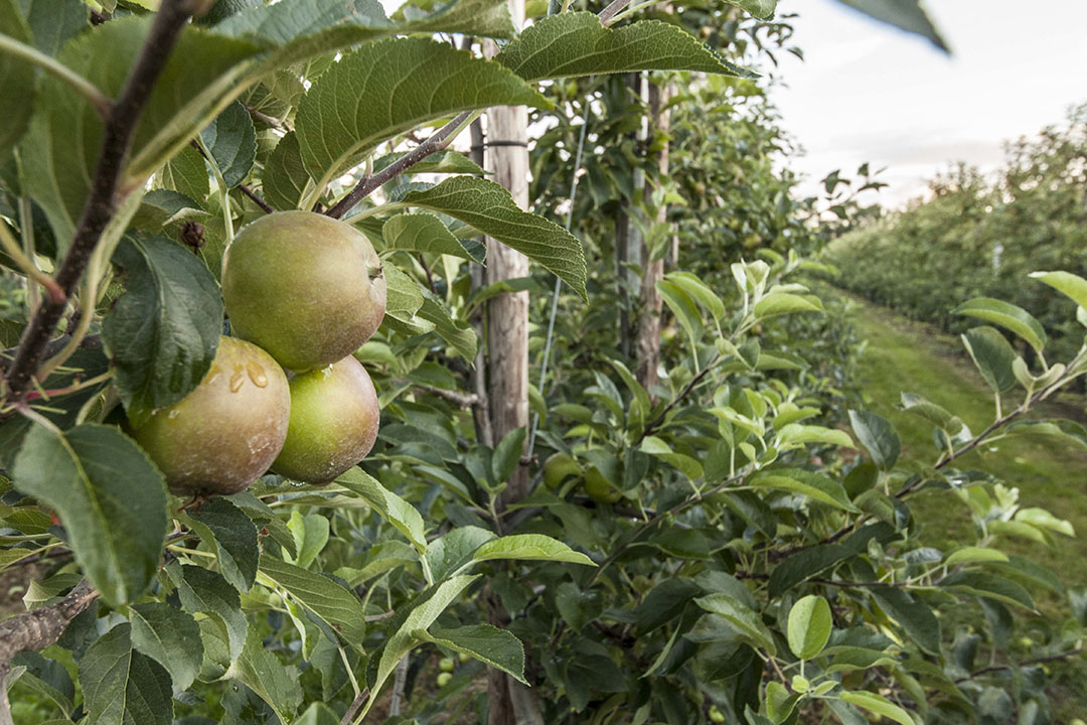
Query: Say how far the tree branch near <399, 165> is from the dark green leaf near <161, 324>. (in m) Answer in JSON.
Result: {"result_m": 0.157}
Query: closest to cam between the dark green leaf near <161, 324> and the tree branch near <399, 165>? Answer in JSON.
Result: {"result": "dark green leaf"}
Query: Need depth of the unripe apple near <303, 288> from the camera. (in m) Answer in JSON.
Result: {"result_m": 0.327}
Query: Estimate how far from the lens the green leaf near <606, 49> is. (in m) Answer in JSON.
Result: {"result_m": 0.344}
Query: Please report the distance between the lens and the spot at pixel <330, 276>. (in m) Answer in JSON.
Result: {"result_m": 0.334}
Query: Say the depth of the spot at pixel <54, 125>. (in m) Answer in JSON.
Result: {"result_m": 0.224}
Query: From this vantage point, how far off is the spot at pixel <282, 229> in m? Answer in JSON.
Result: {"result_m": 0.333}
